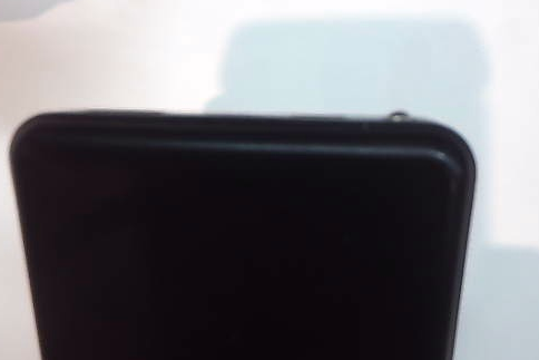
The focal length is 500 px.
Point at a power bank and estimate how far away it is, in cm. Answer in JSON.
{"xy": [244, 285], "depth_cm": 7.5}
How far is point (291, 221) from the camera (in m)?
0.07
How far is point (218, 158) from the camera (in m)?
0.07
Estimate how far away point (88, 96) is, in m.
0.17
